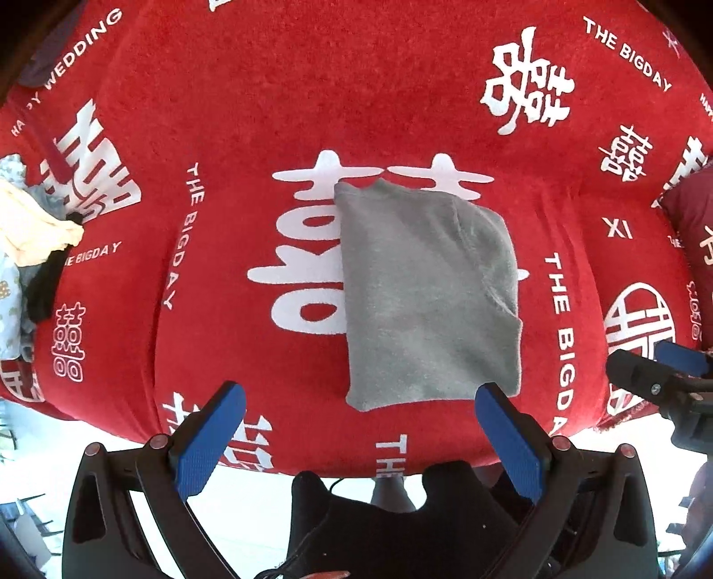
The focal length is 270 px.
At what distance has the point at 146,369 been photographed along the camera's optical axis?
35.2 centimetres

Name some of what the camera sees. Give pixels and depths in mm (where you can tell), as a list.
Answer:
- small grey garment [423, 294]: 296 mm
- dark red cushion [690, 214]

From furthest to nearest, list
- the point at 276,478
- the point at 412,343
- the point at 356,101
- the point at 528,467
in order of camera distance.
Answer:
the point at 276,478, the point at 356,101, the point at 412,343, the point at 528,467

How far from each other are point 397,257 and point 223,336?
9.99 inches

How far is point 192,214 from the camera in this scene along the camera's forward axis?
43.1cm

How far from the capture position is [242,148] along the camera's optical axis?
380 millimetres

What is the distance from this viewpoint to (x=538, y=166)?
15.98 inches

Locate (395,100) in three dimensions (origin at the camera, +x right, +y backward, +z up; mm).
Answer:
(55, -325, 301)

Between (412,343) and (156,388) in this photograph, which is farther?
(156,388)

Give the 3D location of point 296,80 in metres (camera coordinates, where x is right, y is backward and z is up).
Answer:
(-0.088, -0.288, 0.316)

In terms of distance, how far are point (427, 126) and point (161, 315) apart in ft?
1.748

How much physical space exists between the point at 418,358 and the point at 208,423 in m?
0.229

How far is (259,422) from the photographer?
0.323m

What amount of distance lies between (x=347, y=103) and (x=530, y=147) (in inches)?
13.19

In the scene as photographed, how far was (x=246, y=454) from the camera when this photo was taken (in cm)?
33.0

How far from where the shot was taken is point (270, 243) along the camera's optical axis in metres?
0.382

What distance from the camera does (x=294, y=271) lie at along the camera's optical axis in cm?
36.5

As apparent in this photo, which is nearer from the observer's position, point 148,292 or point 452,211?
point 452,211
